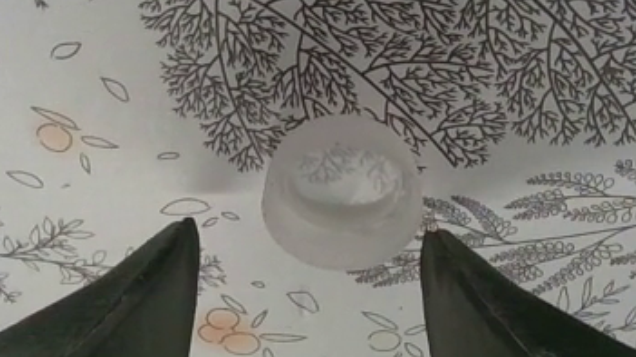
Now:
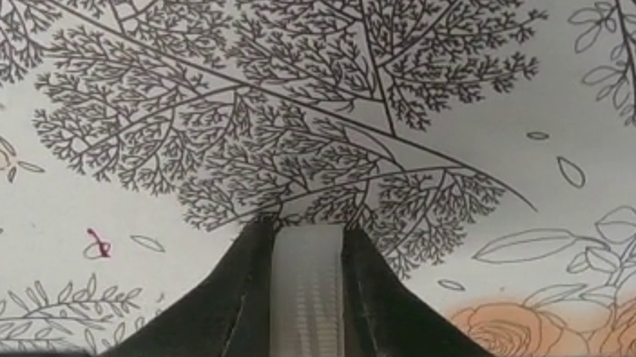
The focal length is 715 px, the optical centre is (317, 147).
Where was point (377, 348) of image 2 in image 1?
on the gripper
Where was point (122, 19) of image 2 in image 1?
out of view
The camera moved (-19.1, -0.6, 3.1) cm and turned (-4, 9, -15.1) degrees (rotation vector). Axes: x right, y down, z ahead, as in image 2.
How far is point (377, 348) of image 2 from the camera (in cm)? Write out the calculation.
Same point in image 1: it moves with the camera, so can't triangulate
Depth by eye ≈ 8.3 cm
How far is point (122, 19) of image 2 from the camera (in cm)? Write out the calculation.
Same point in image 1: out of view, so can't triangulate
Depth by eye ≈ 12.3 cm
